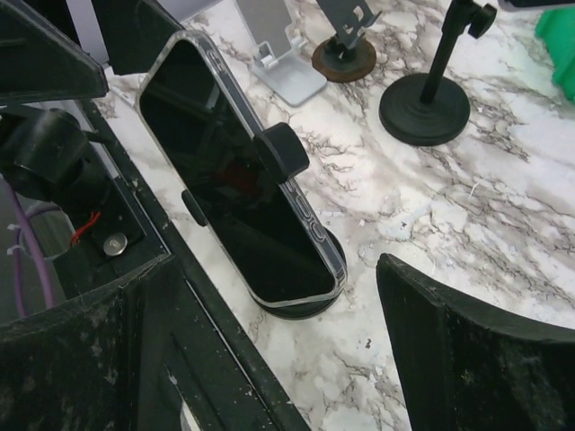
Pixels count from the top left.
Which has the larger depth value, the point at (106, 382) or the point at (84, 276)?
the point at (84, 276)

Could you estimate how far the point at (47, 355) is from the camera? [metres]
0.069m

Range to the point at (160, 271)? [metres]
0.126m

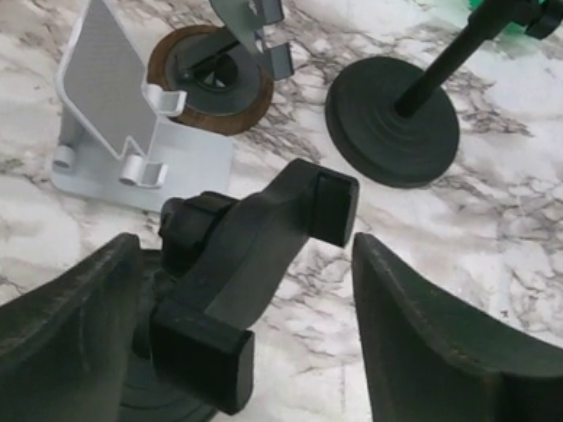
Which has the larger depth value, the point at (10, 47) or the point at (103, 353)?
the point at (10, 47)

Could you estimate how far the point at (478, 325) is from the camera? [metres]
0.088m

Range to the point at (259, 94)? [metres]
0.418m

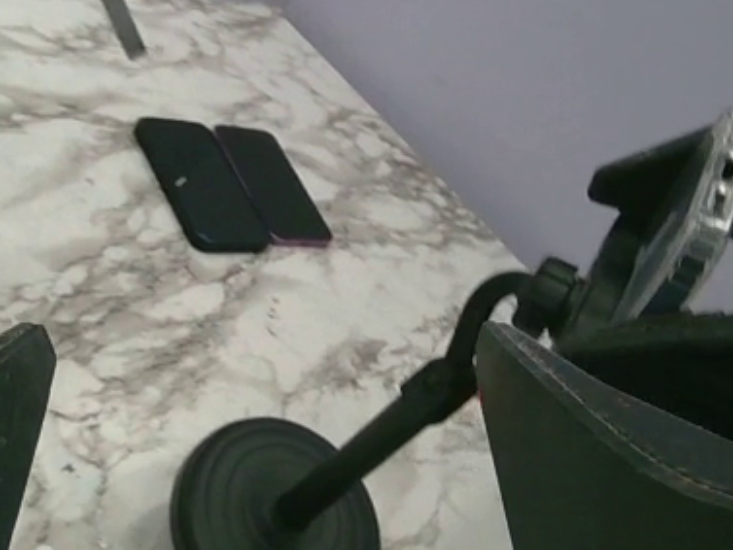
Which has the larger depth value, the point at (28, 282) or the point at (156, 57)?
the point at (156, 57)

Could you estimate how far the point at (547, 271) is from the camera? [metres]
0.260m

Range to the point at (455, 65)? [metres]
0.906m

